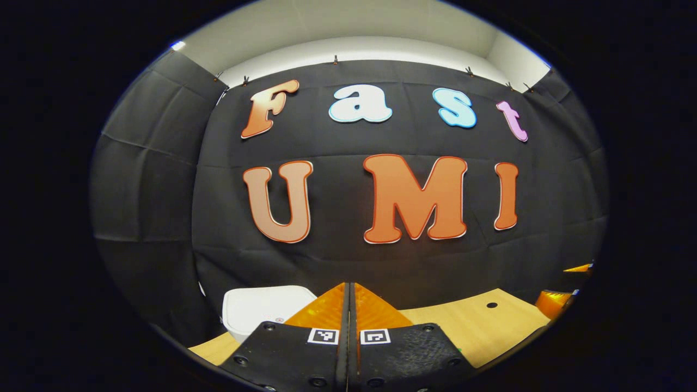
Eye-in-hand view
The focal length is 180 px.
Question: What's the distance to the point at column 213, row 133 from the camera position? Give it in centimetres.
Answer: 65 centimetres

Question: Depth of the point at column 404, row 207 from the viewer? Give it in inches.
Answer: 21 inches

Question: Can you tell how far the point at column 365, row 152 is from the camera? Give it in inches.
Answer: 22 inches

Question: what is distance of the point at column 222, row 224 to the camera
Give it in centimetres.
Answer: 60 centimetres

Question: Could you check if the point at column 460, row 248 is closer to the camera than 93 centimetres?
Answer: yes

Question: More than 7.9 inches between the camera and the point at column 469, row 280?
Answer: yes

